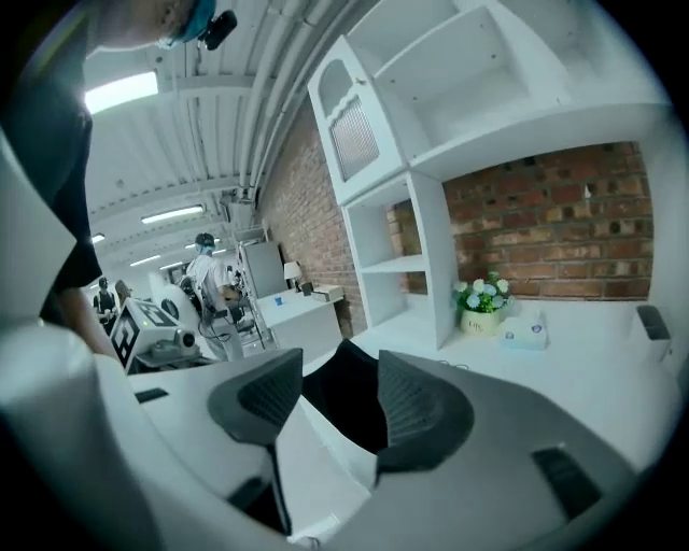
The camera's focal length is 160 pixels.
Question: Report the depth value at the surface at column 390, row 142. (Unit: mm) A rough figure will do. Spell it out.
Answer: three hundred thirty-seven millimetres

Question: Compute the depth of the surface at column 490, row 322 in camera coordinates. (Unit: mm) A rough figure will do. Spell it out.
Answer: three hundred seventy-seven millimetres

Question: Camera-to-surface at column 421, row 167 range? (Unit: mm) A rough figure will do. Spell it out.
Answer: three hundred forty-seven millimetres

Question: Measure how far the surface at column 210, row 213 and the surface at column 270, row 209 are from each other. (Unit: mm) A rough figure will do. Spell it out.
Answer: two thousand eighteen millimetres

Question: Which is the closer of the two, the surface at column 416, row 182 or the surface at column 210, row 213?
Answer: the surface at column 416, row 182

